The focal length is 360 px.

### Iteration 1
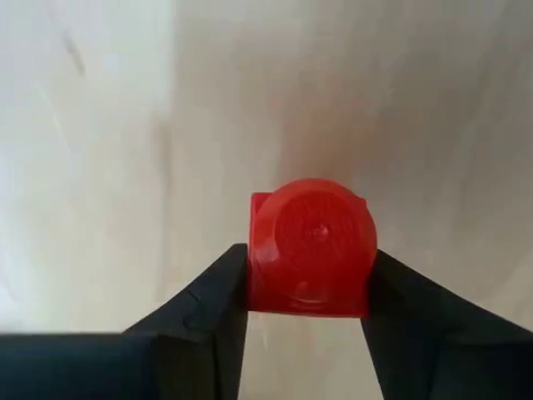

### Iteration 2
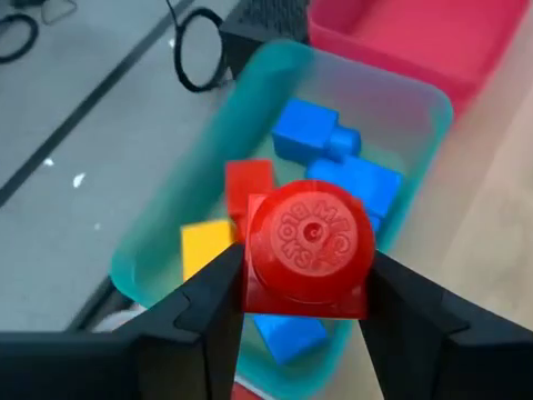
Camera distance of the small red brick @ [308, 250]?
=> 0.075 m
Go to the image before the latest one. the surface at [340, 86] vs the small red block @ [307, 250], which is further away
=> the surface at [340, 86]
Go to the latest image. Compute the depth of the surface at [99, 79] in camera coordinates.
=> 1.494 m
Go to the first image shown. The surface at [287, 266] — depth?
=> 0.078 m
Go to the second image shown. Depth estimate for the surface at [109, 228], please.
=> 1.208 m
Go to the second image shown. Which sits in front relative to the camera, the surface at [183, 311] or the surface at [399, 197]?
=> the surface at [183, 311]
